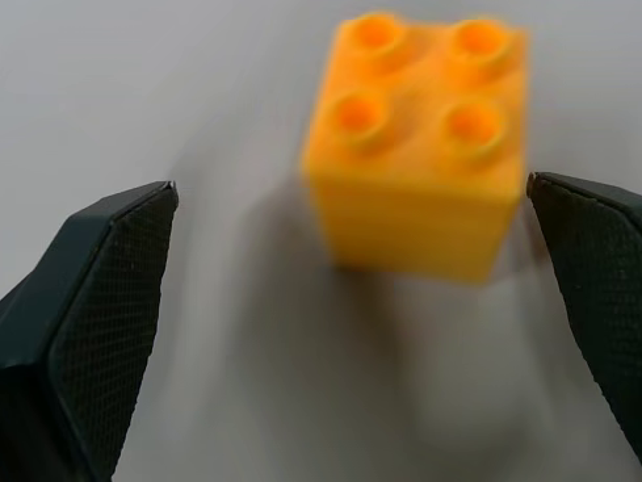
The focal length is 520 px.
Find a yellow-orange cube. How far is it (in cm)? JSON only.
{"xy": [412, 160], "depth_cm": 7.8}
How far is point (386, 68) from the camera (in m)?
0.088
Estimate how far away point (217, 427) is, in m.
0.090
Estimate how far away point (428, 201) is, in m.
0.079
